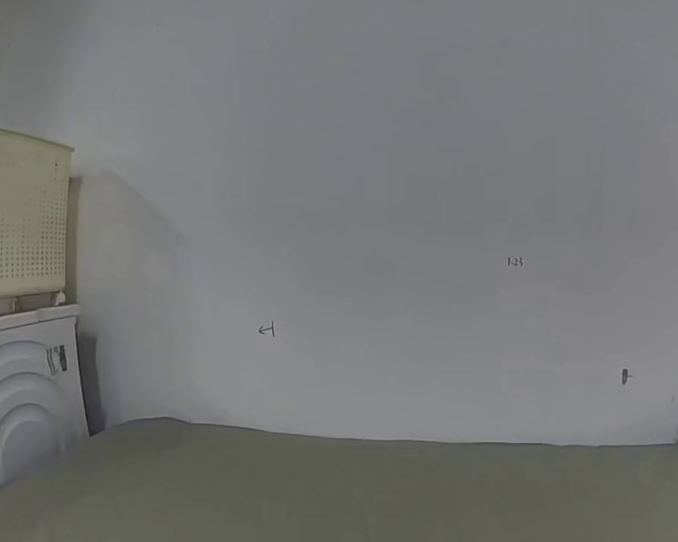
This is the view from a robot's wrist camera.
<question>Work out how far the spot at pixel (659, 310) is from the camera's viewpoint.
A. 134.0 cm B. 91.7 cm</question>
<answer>B.</answer>
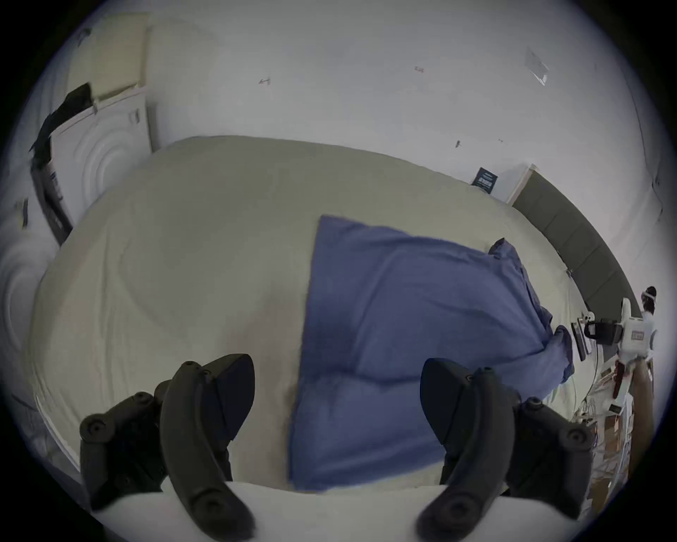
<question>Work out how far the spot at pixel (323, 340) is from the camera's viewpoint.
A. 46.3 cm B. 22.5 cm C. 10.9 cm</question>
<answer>B.</answer>
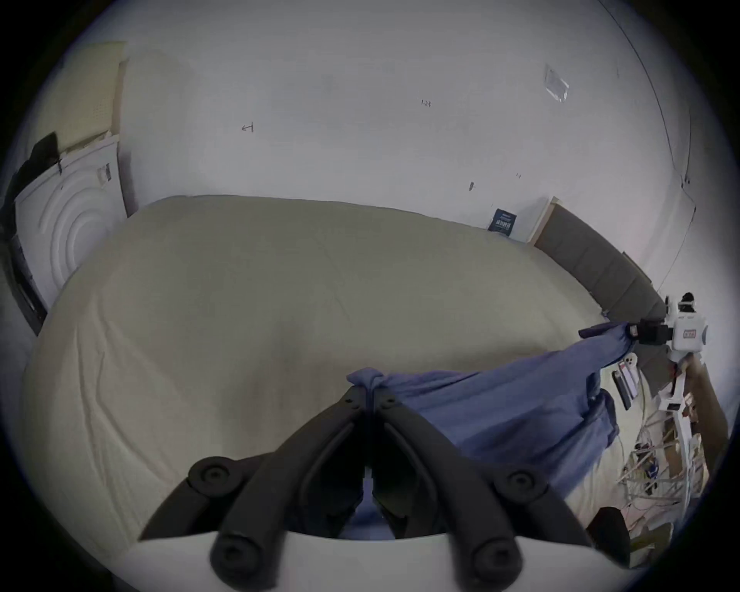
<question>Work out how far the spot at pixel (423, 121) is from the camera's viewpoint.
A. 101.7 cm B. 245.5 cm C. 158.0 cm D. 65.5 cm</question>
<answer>D.</answer>
